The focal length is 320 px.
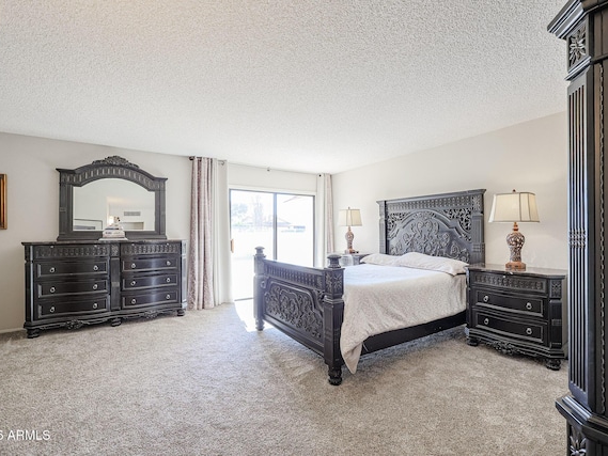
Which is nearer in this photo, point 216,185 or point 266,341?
point 266,341

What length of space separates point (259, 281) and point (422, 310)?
1.90 metres

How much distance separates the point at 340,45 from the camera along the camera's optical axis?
2034mm

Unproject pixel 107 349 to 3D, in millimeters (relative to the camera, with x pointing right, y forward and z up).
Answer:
(-1974, 3320, -1226)

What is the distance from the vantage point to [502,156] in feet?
12.0

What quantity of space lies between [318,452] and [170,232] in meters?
4.06

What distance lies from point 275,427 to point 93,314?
3132 mm

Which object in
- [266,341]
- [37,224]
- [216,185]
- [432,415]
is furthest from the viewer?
[216,185]

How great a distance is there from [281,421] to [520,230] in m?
3.23

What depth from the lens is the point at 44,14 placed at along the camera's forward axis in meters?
1.81

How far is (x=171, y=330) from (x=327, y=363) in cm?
224

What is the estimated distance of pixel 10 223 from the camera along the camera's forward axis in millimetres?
4013

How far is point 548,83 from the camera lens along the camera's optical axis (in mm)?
2553

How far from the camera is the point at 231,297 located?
5422mm

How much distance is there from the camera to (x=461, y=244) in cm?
401

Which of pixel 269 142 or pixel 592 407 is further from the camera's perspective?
pixel 269 142

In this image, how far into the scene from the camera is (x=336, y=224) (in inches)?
254

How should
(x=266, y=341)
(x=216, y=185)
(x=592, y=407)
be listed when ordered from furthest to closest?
(x=216, y=185) > (x=266, y=341) > (x=592, y=407)

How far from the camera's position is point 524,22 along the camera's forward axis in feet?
5.94

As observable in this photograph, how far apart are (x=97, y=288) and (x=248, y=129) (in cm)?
268

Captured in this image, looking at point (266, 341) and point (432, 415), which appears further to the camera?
point (266, 341)

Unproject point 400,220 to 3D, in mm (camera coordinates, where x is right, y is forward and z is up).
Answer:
(1472, 4864, 114)

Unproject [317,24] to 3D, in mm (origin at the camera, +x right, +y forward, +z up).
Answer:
(82, 1839, 1165)
